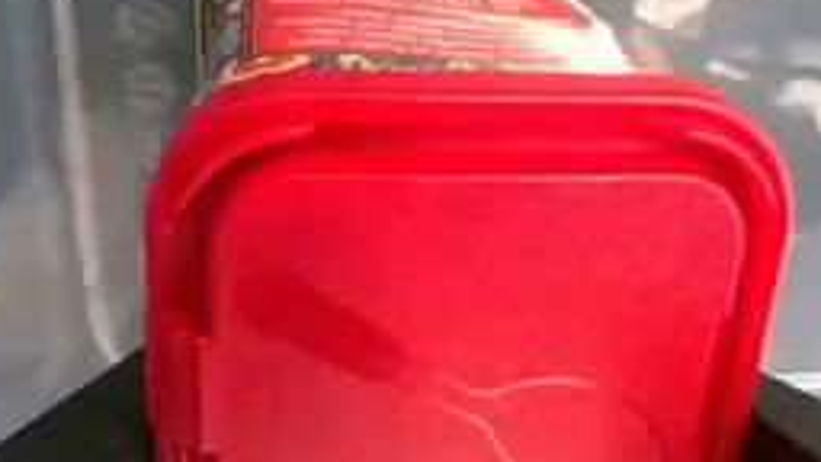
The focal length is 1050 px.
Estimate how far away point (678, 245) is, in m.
0.07
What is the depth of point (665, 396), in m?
0.08
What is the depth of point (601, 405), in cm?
8.0
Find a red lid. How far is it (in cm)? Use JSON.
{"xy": [466, 255], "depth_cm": 7.5}
